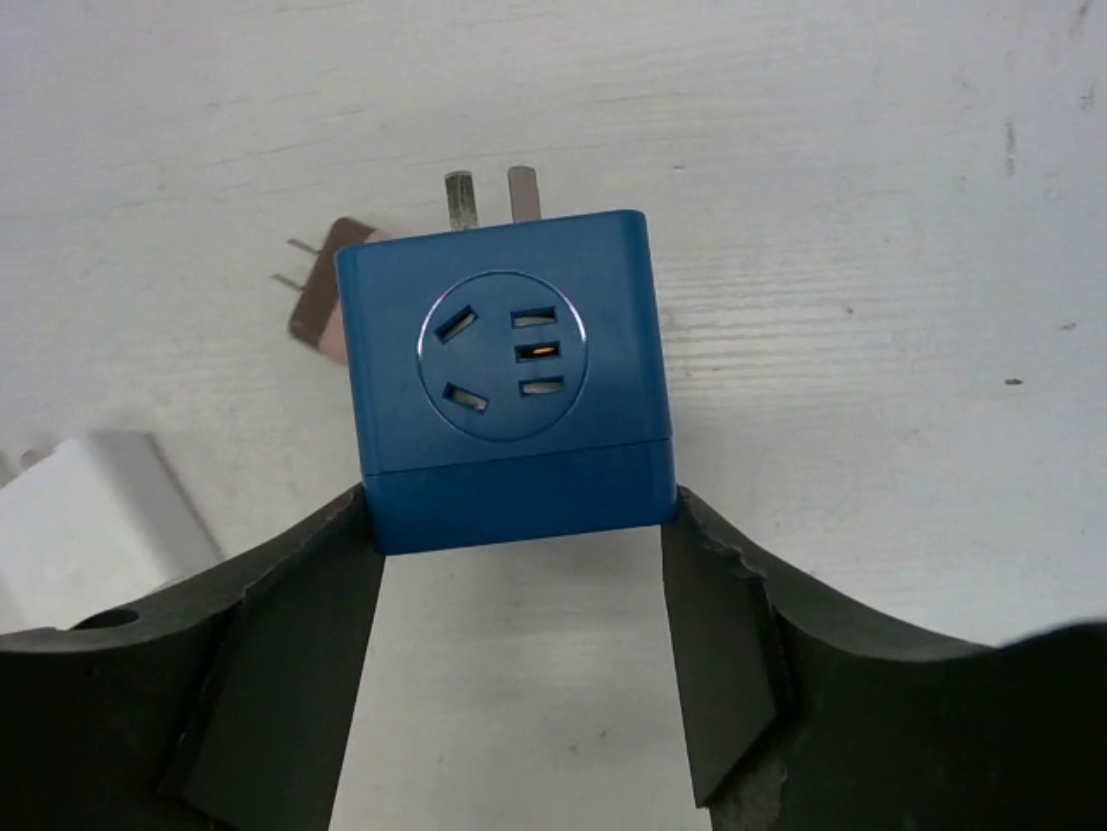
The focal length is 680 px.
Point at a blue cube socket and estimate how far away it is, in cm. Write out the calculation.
Location: (505, 341)
Endpoints: (489, 228), (527, 538)
Span in pixels = sqrt((527 - 489)**2 + (538 - 228)**2) = 312 px
Real span ~ 5.7 cm
Distance = focal length * real span / span in pixels = 680 * 5.7 / 312 = 12.4 cm
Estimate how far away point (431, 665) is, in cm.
22.6
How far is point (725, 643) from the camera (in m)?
0.097
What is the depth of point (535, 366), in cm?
12.4
